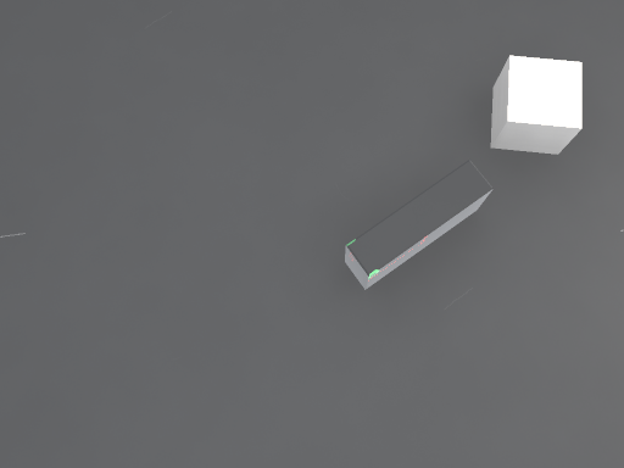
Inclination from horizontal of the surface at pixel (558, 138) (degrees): 90
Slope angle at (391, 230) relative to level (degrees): 0
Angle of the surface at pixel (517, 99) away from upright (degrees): 90
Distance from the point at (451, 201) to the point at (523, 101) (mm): 61
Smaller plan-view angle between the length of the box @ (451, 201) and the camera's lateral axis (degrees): 35
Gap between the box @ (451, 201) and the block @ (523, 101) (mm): 27
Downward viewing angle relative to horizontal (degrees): 76
